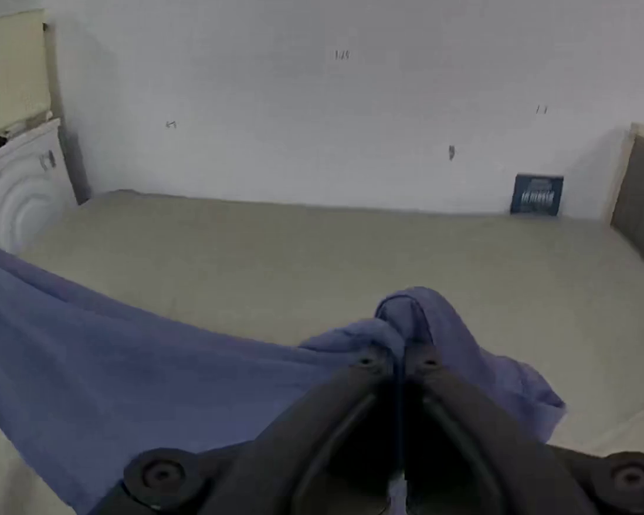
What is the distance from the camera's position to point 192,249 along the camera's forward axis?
918 mm

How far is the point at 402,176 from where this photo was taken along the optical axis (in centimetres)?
99.4

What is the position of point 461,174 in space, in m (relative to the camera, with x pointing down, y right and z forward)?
(-0.252, 0.427, 0.943)

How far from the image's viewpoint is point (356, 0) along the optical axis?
0.72 metres

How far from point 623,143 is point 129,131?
1805 millimetres

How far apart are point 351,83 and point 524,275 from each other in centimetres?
70.7

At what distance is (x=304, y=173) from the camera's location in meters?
1.07

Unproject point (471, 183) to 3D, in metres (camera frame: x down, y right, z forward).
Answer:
(-0.227, 0.464, 0.950)

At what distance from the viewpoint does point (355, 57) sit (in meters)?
0.82

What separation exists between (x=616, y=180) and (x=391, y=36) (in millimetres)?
862

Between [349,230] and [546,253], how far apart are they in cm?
55.1

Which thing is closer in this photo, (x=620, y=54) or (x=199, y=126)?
(x=620, y=54)

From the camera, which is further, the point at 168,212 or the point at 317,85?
the point at 168,212

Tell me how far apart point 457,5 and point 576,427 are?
1.00m

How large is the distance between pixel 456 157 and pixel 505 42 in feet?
1.25

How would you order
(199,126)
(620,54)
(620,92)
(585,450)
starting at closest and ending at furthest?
(585,450), (620,54), (620,92), (199,126)

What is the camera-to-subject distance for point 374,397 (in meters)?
0.08

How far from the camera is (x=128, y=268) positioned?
2.786ft

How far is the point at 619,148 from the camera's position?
2.407 feet

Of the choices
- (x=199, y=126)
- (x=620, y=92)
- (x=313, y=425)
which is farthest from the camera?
(x=199, y=126)

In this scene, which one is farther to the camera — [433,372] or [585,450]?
[585,450]

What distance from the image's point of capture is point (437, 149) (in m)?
0.92

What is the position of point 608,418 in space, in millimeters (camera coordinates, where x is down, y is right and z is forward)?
(299, 437, 372)
